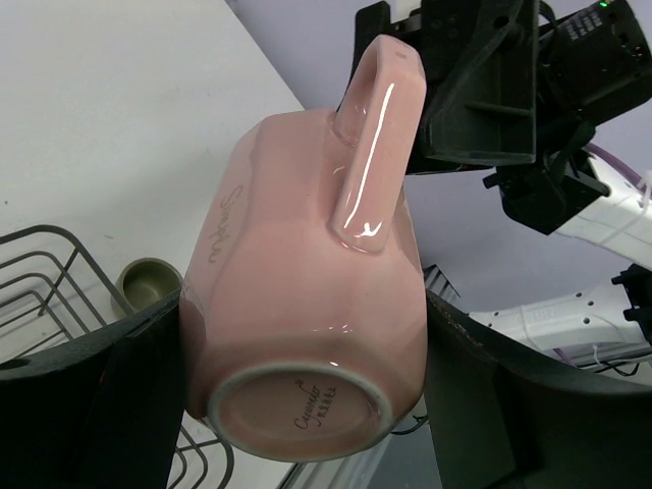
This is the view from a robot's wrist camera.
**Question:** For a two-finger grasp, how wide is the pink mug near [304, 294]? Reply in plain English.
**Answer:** In reality, the pink mug near [304, 294] is 6.5 cm wide.

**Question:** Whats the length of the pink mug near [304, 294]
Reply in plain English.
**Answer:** In the real world, the longest dimension of the pink mug near [304, 294] is about 11.3 cm.

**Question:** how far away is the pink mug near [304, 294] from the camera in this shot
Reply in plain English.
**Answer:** The camera is separated from the pink mug near [304, 294] by 9.3 cm.

